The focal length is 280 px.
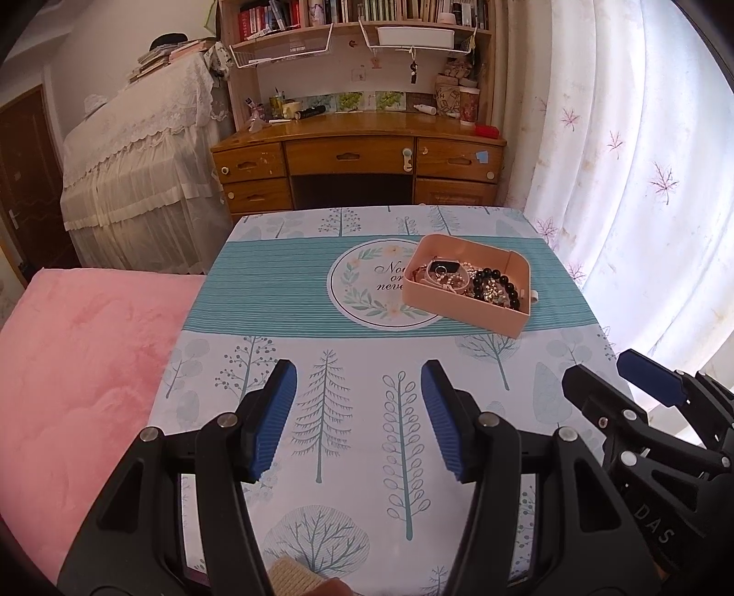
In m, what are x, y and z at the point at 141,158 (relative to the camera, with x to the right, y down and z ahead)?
(-1.290, -0.773, 1.162)

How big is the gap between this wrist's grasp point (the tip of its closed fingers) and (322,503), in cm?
22.9

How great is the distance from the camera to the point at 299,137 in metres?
1.04

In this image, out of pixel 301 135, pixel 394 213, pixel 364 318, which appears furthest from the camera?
pixel 301 135

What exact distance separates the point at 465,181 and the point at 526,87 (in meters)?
0.50

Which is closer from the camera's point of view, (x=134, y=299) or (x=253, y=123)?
(x=134, y=299)

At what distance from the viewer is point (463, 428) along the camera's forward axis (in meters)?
0.07

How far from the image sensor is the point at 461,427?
0.07m

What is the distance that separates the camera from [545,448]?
0.06 meters

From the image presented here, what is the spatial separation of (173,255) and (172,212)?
29.1 centimetres

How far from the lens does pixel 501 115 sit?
97.8 cm

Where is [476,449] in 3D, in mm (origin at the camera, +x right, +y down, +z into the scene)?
(33, 45, 66)

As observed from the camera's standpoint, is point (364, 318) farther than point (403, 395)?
Yes

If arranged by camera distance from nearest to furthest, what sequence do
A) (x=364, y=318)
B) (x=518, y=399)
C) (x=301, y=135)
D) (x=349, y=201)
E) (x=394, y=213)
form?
1. (x=518, y=399)
2. (x=364, y=318)
3. (x=394, y=213)
4. (x=301, y=135)
5. (x=349, y=201)

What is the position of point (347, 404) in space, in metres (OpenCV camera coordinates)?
(-0.016, 0.141, 0.330)

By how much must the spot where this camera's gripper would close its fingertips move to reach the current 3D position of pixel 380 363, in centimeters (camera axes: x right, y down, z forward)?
(2.8, 6.4, 23.9)

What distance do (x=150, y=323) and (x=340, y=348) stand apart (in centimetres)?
59.1

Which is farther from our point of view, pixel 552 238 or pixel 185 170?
pixel 185 170

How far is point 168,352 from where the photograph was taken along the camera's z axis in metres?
0.55

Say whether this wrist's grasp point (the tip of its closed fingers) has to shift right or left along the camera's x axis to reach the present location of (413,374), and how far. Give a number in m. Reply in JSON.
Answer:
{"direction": "right", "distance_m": 0.069}

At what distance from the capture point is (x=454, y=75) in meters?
1.13

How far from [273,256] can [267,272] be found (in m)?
0.05

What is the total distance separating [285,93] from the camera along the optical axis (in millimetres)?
1446

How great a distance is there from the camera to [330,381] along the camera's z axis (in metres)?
0.35

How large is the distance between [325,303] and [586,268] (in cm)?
64.3

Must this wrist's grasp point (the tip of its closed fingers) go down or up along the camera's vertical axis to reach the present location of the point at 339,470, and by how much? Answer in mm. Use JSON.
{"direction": "down", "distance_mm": 167}

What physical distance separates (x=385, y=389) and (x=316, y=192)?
113.9 centimetres
